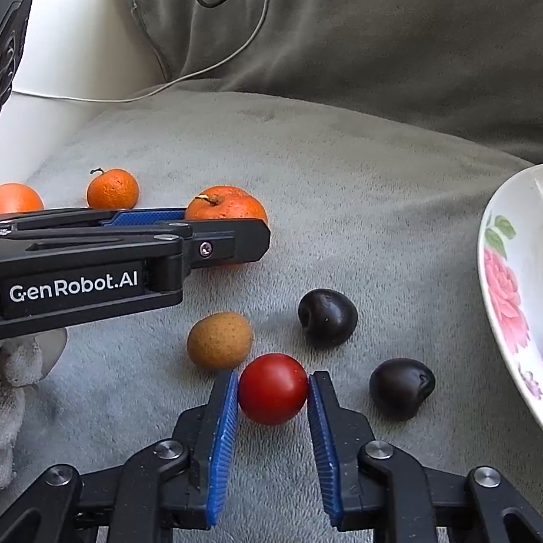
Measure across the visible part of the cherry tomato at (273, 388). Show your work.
Physical span ~ 2.5 cm
Edge pixels: (273, 353), (273, 425)
Apparent span = 425 - 353 = 72 px
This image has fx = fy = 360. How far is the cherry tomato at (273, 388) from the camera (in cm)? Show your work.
Distance = focal length * physical span / apparent span = 360 * 2.5 / 72 = 12.5 cm
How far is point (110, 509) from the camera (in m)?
0.06
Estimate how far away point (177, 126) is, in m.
0.29
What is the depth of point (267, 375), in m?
0.12
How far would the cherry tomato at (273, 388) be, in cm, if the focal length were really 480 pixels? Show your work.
Distance = focal length * physical span / apparent span = 480 * 2.5 / 72 = 16.7 cm
